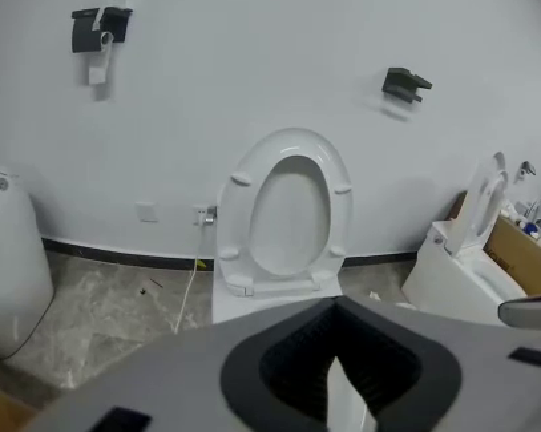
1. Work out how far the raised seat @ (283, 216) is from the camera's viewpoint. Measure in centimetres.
54.3 centimetres
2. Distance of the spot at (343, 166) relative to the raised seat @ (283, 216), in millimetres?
206 millimetres
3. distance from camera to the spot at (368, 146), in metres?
0.742 metres
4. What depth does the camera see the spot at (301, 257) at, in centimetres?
56.3 centimetres
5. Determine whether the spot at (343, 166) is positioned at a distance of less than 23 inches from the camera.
yes
